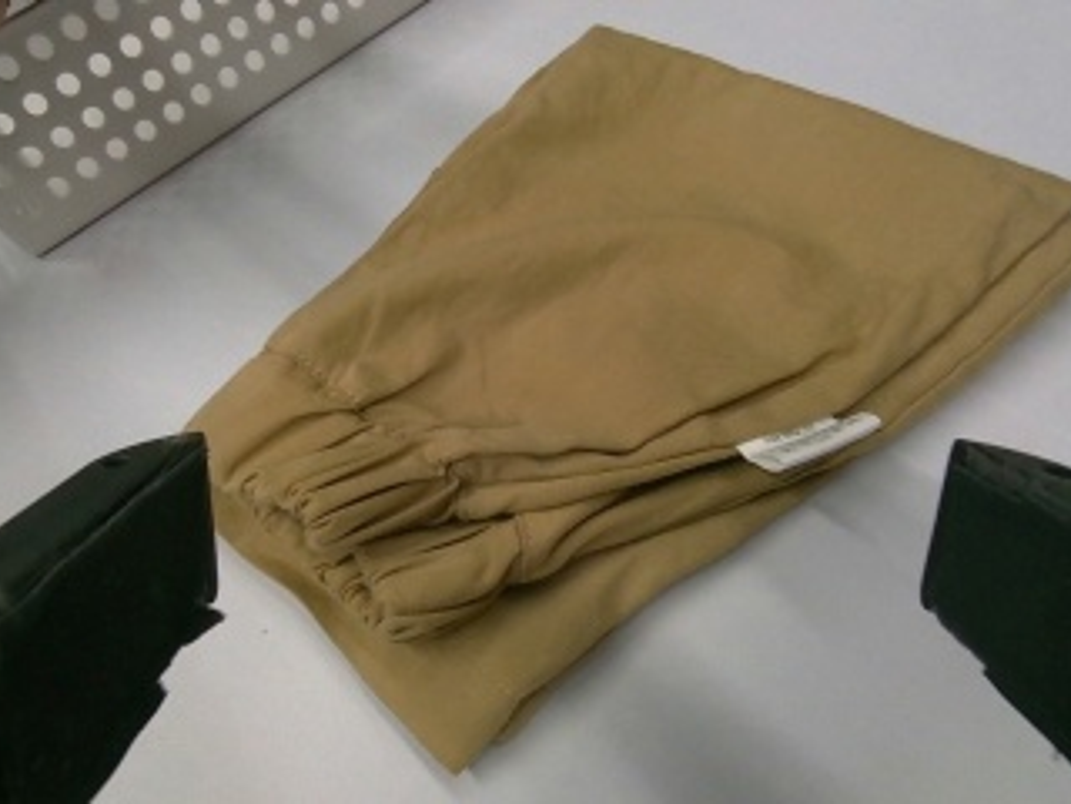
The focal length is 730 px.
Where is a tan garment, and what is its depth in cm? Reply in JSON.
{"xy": [701, 259], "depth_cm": 20.2}
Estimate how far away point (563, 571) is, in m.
0.17
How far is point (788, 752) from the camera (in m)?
0.15
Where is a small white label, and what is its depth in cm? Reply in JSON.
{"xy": [784, 450], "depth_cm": 15.6}
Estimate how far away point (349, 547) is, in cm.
17.5
